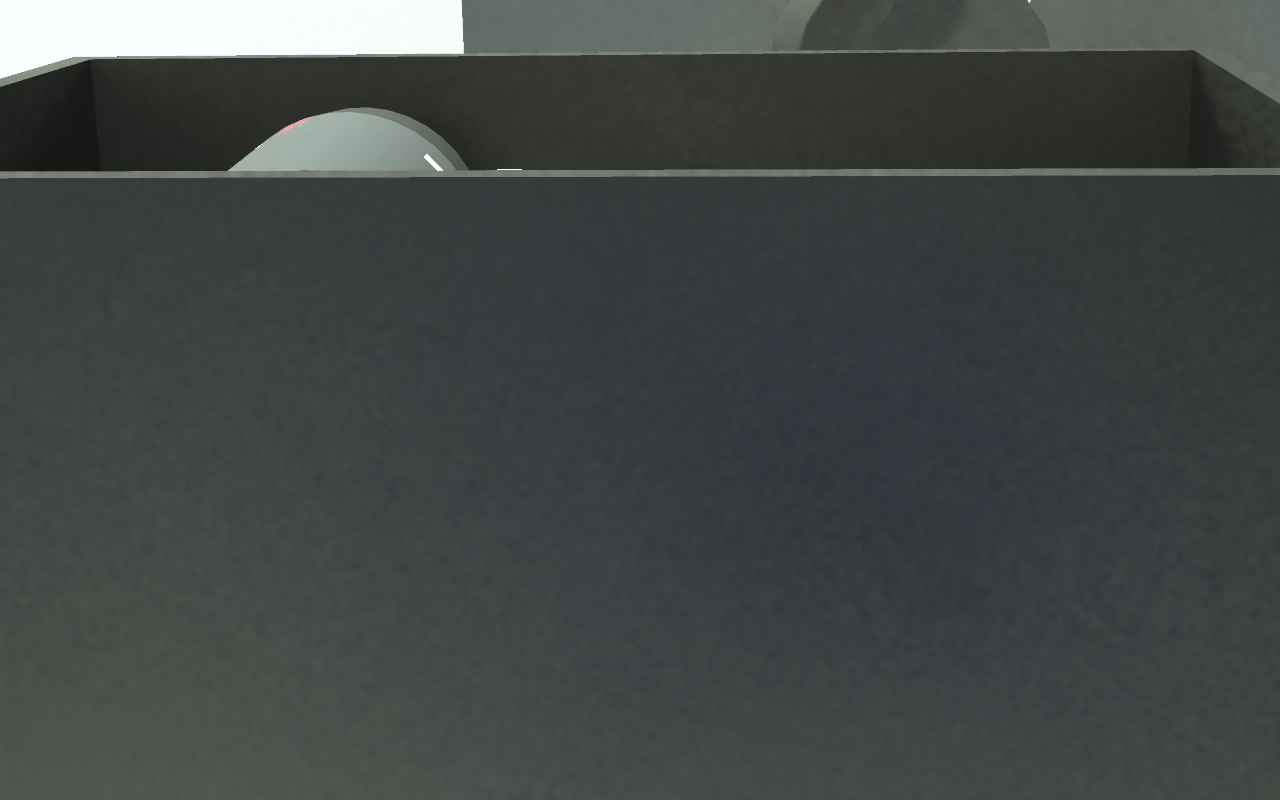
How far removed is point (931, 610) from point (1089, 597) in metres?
0.027

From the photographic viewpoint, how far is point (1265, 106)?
1.395 feet

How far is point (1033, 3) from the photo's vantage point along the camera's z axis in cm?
106.7

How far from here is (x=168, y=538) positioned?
36.4cm

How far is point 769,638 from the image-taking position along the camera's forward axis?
358mm

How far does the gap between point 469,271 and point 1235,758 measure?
158mm

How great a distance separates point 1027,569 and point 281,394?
13.3cm

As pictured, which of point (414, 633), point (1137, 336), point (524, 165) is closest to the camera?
point (1137, 336)

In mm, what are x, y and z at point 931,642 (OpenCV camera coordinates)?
(51, 42, 355)

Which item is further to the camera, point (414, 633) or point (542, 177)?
point (414, 633)

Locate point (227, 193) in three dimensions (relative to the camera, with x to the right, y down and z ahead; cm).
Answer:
(-7.0, -3.5, 34.6)

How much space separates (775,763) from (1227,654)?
0.081 metres

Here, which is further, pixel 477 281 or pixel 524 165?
pixel 524 165

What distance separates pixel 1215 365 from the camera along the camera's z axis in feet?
1.108

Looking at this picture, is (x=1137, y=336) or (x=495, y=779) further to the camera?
(x=495, y=779)

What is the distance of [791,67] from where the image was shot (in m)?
0.522

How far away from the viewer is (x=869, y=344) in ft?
1.123

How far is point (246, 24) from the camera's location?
2.726 metres

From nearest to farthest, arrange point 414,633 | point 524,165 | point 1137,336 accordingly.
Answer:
point 1137,336, point 414,633, point 524,165

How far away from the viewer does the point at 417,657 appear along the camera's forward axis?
36.5 cm

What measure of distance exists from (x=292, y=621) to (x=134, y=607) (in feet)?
0.095

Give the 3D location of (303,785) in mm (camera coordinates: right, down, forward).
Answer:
(-62, 71, 374)

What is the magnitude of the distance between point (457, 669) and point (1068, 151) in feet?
0.784
